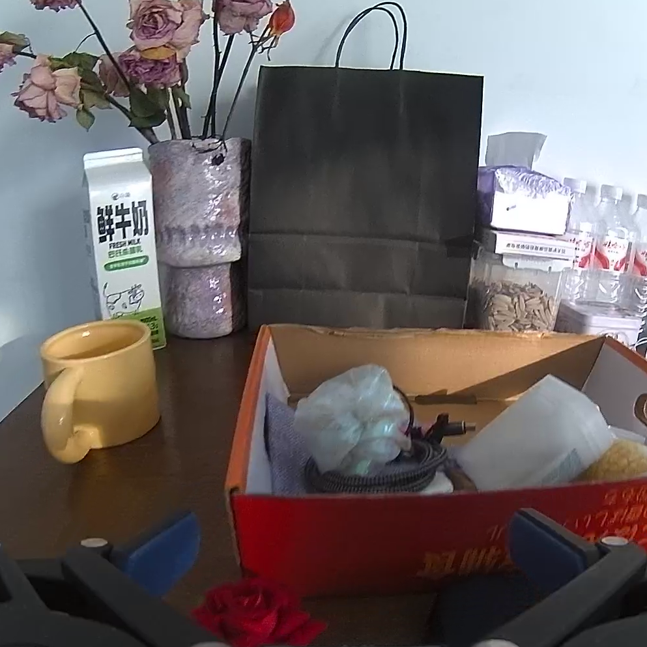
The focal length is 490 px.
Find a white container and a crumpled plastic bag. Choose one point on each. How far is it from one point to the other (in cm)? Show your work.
White container: at (537, 433), depth: about 26.8 cm
Crumpled plastic bag: at (350, 417), depth: about 26.5 cm
Gap in the image plane: about 10.9 cm
Depth gap = 26.8 - 26.5 = 0.3 cm
Total distance = sqrt(gap in the image plane^2 + depth gap^2) = sqrt(10.9^2 + 0.3^2) = 10.9 cm
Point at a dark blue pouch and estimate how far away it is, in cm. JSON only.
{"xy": [479, 606], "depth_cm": 19.9}
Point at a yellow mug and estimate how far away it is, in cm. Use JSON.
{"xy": [100, 388], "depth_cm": 32.1}
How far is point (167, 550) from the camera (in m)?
0.11
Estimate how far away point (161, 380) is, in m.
0.46
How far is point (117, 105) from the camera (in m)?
0.42
